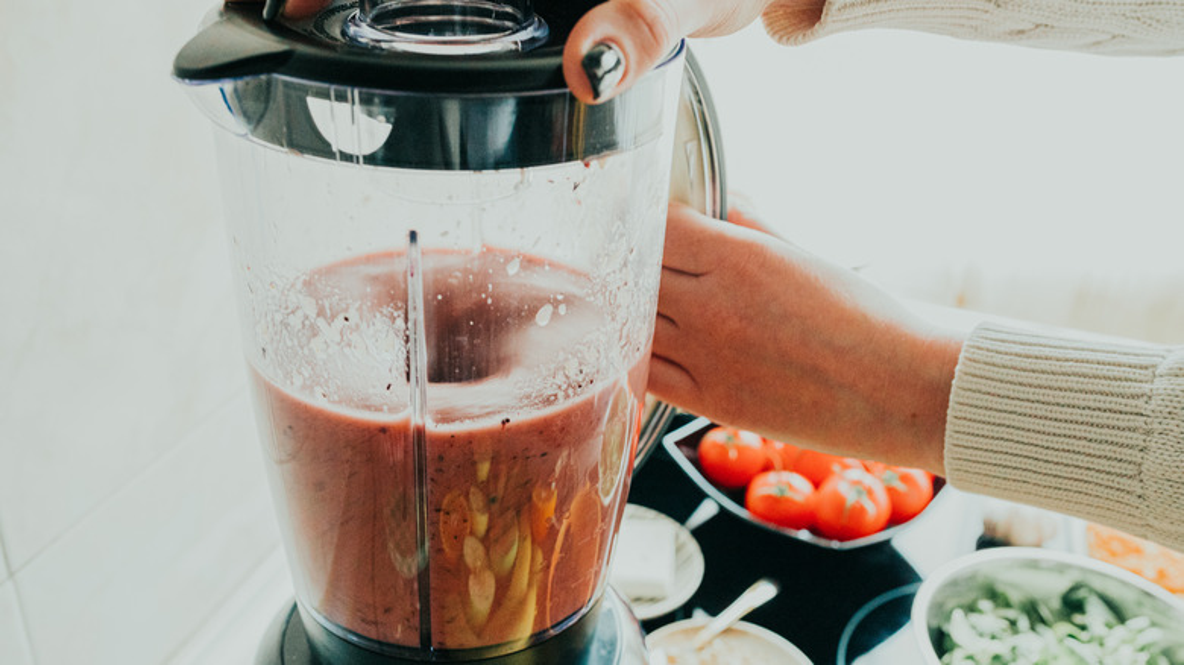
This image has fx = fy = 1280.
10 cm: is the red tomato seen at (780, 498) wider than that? No.
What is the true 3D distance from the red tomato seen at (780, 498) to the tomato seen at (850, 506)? 5.9 cm.
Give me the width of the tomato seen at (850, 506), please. 6.5 cm.
